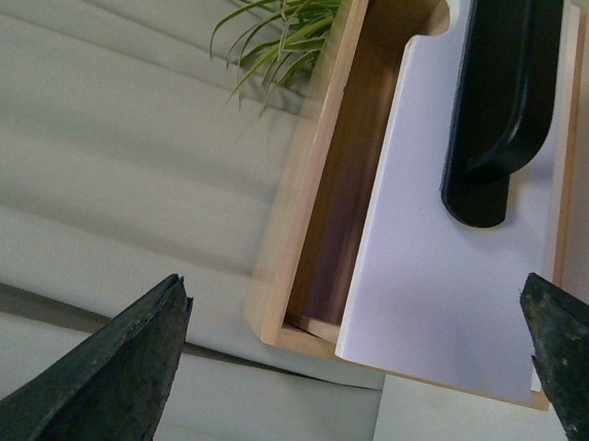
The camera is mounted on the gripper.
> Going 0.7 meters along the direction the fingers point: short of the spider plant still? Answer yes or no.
no
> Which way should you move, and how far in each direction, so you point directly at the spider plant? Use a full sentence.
The sideways and vertical offset from the gripper's axis to the spider plant is 0.011 meters left and 0.028 meters up.
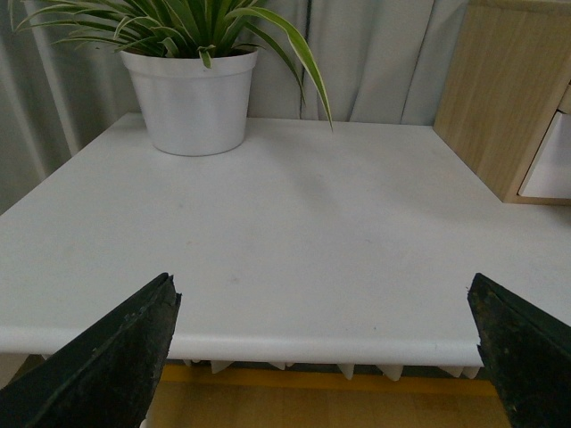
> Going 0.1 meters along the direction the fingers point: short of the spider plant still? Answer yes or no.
yes
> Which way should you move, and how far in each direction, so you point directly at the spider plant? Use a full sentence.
The sideways and vertical offset from the gripper's axis to the spider plant is 0.132 meters left and 0.054 meters up.
